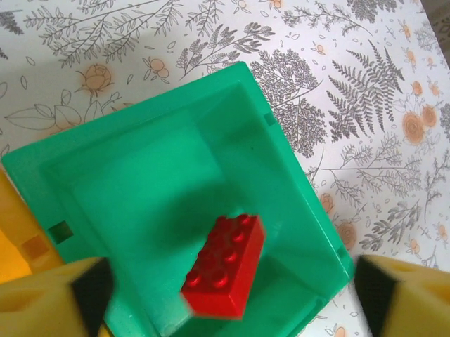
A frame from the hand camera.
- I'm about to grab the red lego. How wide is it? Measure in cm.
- roughly 3.3 cm
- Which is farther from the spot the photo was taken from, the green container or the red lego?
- The more distant is the green container.
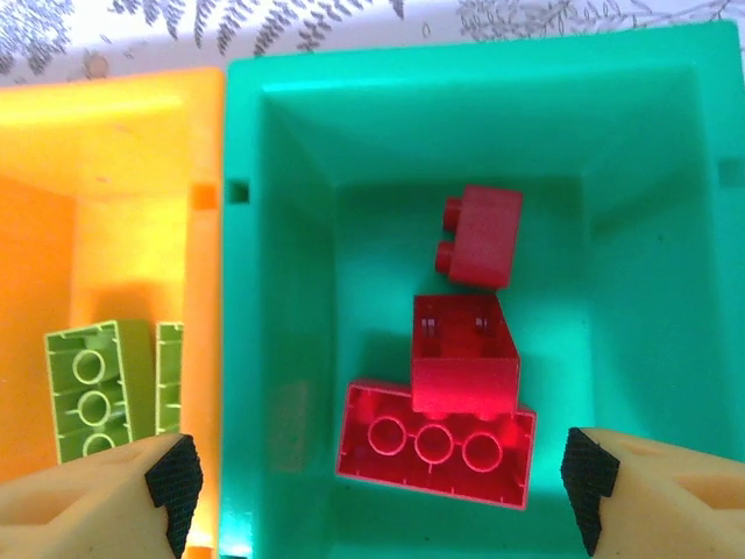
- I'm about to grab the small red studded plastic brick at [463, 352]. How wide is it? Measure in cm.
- roughly 3.1 cm
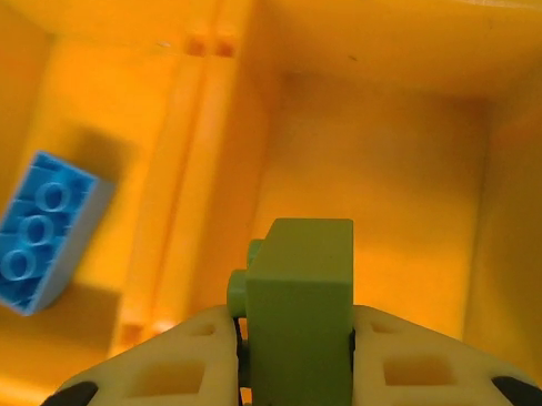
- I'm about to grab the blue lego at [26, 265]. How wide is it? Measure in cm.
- roughly 3.6 cm
